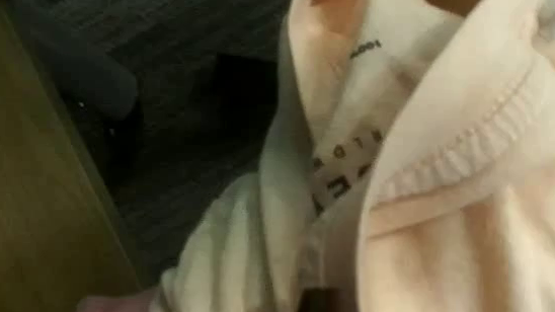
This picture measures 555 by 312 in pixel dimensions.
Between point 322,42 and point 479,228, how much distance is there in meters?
0.07

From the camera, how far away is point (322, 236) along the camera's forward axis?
0.527ft

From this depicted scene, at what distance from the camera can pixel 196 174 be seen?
1366 mm

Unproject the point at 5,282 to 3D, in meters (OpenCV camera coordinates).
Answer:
(-0.202, 0.097, 0.597)

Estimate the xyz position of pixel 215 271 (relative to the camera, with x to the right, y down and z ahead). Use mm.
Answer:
(-15, 30, 192)

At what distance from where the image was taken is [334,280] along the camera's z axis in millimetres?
156

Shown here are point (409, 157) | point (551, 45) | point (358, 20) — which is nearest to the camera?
point (409, 157)

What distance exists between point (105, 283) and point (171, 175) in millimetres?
803

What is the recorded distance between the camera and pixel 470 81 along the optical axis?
0.15m

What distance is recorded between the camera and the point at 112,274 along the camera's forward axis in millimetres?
579

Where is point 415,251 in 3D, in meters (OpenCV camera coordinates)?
(0.031, 0.021, 0.163)

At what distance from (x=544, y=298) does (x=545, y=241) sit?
1.3cm

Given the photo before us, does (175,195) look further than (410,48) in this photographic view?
Yes

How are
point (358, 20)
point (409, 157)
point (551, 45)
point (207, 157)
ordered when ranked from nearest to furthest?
point (409, 157) < point (551, 45) < point (358, 20) < point (207, 157)

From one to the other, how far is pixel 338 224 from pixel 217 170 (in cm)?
120.7

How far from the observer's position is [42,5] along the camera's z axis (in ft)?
4.96

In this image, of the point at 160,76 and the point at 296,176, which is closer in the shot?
the point at 296,176

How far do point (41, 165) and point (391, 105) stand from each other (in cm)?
49.0

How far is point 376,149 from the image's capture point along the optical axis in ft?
0.55

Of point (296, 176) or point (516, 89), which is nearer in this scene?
point (516, 89)

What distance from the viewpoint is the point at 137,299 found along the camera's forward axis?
0.22m

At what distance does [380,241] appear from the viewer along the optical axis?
16.2 centimetres

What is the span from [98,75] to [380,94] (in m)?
1.13
